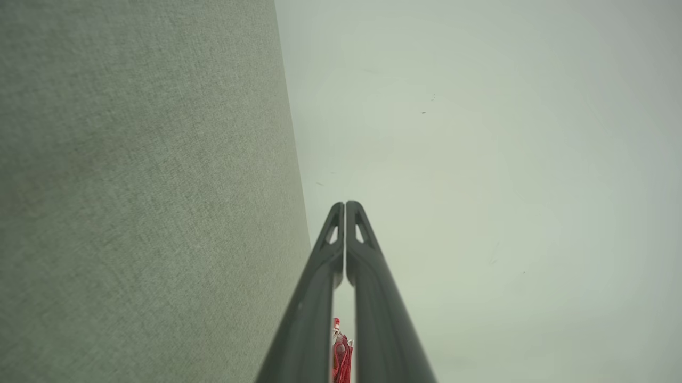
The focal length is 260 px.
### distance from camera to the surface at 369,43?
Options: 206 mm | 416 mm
416 mm

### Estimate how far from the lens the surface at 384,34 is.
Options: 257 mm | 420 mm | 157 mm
420 mm

